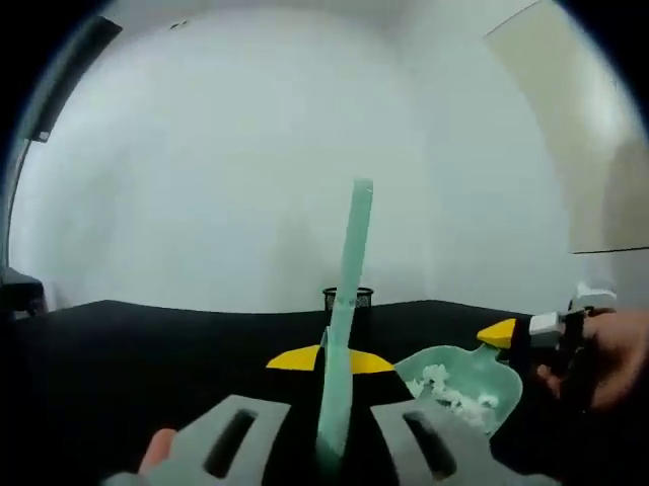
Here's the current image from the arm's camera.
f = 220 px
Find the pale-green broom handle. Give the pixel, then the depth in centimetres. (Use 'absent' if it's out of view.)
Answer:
column 345, row 294, 9.3 centimetres
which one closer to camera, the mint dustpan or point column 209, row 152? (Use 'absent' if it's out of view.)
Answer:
mint dustpan
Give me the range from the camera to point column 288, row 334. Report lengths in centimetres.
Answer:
39.5
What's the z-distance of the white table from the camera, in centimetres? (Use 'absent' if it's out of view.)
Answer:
absent
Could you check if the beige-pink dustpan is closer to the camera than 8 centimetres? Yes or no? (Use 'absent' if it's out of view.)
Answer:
absent
